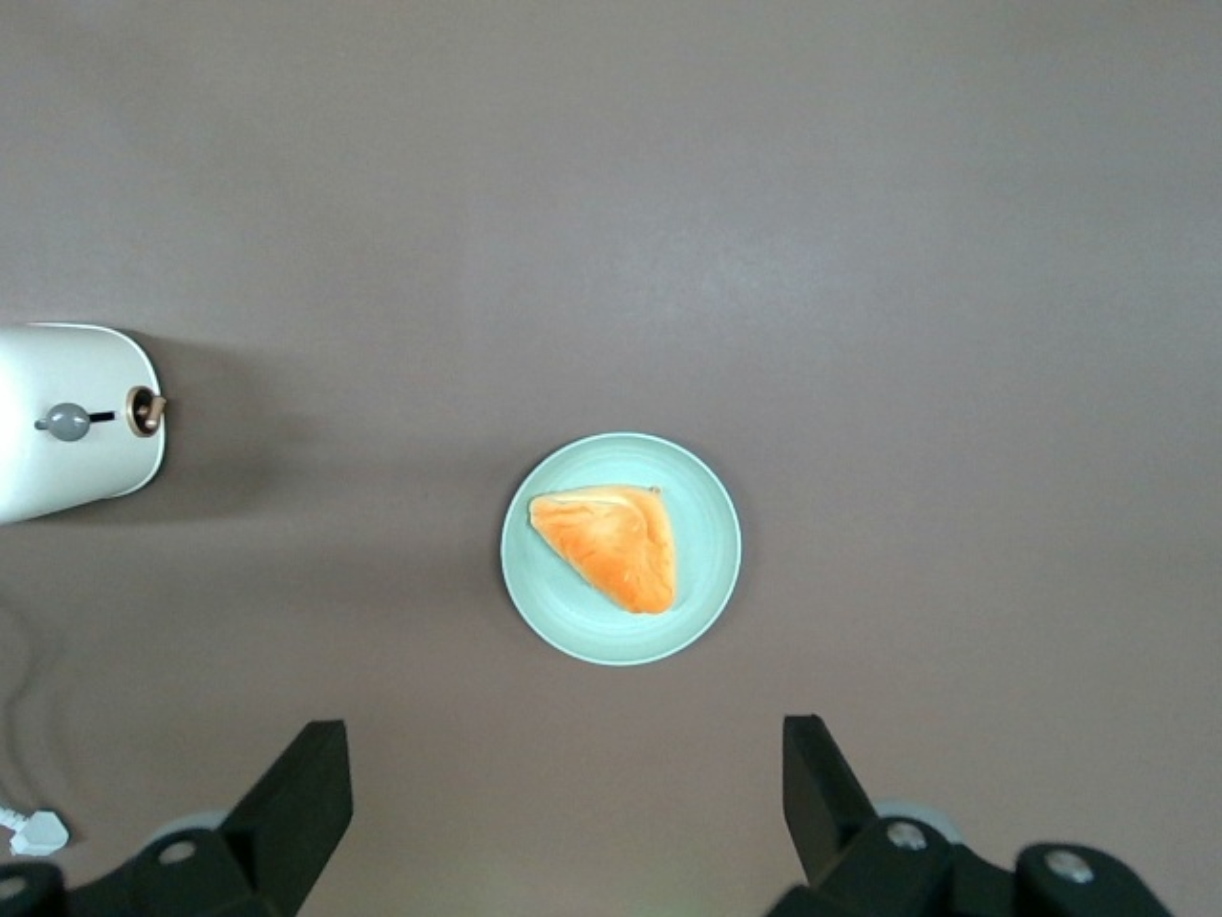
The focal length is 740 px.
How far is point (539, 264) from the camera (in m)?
0.594
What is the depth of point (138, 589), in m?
0.613
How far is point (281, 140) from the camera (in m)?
0.571
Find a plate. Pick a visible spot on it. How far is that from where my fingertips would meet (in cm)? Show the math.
Where the fingertips would meet: pixel (573, 713), depth ≈ 15.5 cm
Plate: pixel (558, 602), depth ≈ 62.4 cm
Ahead = object depth − fingertip depth = 62.4 − 15.5 = 46.9 cm
Right of the fingertips ≈ -4.2 cm
Down from the fingertips ≈ 6.7 cm
Total distance = √(ahead² + right² + down²) = √(46.9² + (-4.2)² + 6.7²) = 47.6 cm
